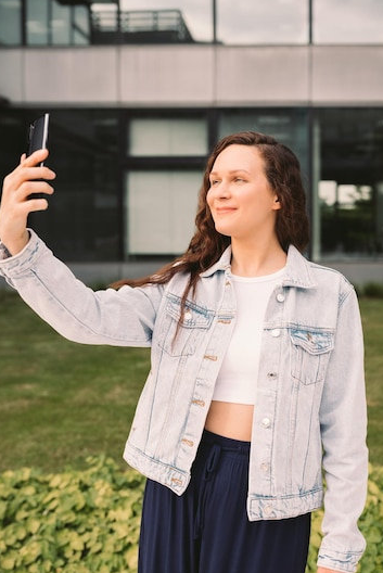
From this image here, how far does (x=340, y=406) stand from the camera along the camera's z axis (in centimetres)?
229

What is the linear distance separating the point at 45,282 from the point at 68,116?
15200mm

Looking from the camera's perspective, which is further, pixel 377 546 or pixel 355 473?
pixel 377 546

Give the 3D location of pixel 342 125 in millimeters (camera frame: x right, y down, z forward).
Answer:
(3099, -3309, 16824)

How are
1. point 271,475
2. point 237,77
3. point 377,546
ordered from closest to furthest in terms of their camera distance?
point 271,475 → point 377,546 → point 237,77

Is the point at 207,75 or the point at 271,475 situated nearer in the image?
the point at 271,475

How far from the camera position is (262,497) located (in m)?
2.18

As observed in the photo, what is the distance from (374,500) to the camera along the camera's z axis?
3.96m

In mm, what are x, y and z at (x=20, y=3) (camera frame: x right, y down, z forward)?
(-3479, -5735, 16714)

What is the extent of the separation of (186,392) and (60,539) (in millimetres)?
1818

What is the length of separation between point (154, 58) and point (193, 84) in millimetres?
938

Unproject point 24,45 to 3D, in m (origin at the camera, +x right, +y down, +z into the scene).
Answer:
(-3.39, -4.90, 16.71)

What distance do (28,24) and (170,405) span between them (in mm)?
15804

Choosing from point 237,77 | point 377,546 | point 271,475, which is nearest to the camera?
point 271,475

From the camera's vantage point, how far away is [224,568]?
222cm

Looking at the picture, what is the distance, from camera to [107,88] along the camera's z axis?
16.7m

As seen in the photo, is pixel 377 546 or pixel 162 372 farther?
pixel 377 546

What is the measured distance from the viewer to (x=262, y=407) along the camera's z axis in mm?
2204

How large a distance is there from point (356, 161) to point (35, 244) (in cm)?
1546

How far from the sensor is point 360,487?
2264mm

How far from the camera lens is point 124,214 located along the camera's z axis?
17057 mm

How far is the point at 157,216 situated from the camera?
56.0 feet

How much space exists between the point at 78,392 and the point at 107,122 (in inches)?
386
